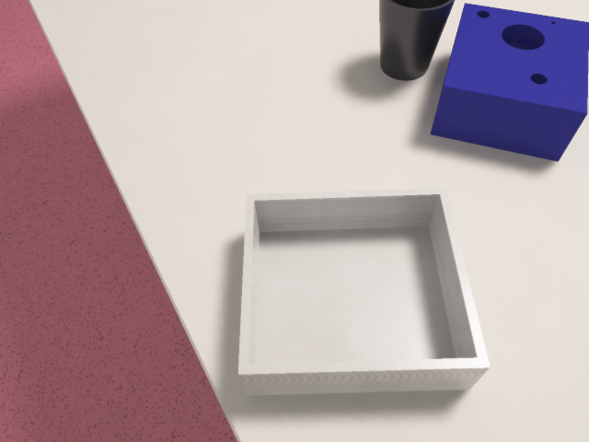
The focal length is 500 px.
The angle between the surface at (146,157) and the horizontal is 0 degrees.
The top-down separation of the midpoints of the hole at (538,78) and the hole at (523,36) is 59 mm.
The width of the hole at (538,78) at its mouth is 14 mm.
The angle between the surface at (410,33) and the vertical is 7 degrees.
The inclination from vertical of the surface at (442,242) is 0 degrees.
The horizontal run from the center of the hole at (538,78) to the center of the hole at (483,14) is 100 mm.
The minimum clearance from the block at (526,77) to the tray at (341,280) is 100 mm.
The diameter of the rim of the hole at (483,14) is 12 mm.
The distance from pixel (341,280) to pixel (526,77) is 242 mm.
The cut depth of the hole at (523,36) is 21 mm.
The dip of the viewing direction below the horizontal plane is 56 degrees.
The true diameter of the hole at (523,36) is 39 mm.
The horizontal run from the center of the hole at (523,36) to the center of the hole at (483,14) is 47 mm.
